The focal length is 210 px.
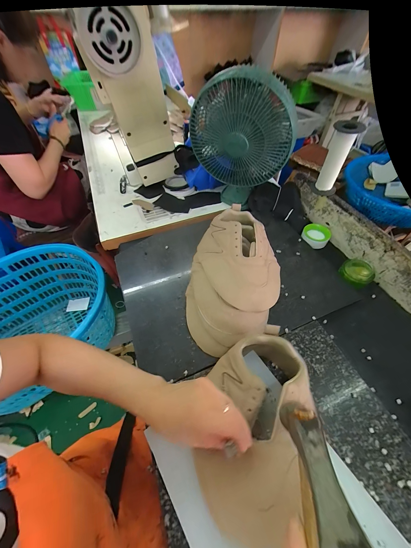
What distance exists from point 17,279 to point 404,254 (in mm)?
1189

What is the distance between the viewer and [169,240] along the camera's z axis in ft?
1.829

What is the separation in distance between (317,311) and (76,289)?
0.978 meters

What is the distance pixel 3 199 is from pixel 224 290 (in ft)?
3.025

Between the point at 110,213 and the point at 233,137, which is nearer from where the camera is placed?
the point at 233,137

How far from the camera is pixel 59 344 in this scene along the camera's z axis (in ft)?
1.019

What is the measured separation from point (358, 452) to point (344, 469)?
5.6 centimetres

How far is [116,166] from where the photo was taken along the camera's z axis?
2.633ft

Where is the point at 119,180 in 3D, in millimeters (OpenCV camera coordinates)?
(-301, -328, 749)

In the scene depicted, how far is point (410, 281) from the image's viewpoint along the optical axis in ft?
1.380

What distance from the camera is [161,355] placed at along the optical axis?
1.254 ft

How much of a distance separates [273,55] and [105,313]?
1.578 meters

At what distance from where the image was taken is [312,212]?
1.918ft

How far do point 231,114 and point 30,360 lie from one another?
0.530 metres

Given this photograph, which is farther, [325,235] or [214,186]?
[214,186]

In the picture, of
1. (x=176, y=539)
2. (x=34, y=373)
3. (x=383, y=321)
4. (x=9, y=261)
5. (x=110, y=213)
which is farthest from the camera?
(x=9, y=261)

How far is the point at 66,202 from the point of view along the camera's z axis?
3.068ft

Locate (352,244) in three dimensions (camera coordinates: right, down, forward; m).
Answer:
(0.348, -0.071, 0.509)

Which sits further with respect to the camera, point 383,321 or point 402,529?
point 383,321

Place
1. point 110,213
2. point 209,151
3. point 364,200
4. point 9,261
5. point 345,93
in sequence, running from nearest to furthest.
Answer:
point 209,151
point 110,213
point 9,261
point 364,200
point 345,93

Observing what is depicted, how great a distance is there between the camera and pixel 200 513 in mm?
263

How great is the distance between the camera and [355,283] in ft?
1.535

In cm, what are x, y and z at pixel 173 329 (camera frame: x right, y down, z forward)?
(-6.2, 10.6, 40.9)
